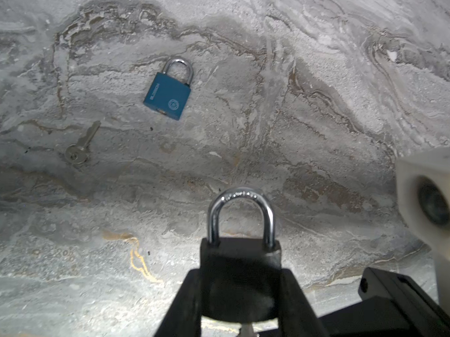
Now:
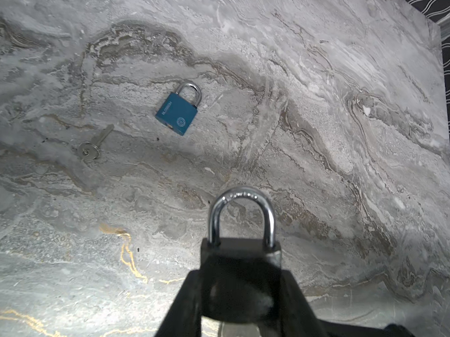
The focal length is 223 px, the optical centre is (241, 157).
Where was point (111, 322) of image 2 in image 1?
[132, 333]
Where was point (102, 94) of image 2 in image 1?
[82, 89]
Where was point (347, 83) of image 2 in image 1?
[365, 26]
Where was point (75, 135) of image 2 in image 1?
[59, 139]
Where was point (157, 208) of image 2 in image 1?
[162, 205]
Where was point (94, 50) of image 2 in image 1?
[64, 40]
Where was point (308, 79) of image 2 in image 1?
[316, 30]
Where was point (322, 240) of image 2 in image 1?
[356, 213]
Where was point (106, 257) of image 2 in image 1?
[115, 266]
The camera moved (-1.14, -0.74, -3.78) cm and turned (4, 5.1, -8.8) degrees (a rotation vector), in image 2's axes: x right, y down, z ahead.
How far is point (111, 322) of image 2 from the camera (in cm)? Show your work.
In image 1: (132, 333)
Lens distortion: small, but non-square pixels can throw off triangulation
Depth by eye ≈ 22.0 cm
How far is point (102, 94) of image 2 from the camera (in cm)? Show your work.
In image 1: (82, 89)
Lens distortion: small, but non-square pixels can throw off triangulation
Depth by eye ≈ 24.3 cm
